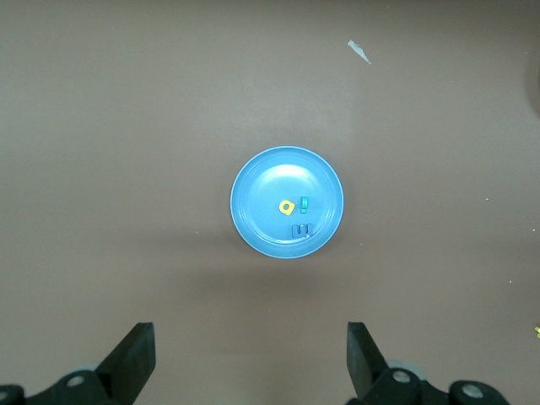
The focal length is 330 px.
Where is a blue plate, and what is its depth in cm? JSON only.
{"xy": [288, 191], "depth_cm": 58.7}
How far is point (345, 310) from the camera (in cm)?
61.7
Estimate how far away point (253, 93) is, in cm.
57.1
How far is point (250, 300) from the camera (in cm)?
61.2
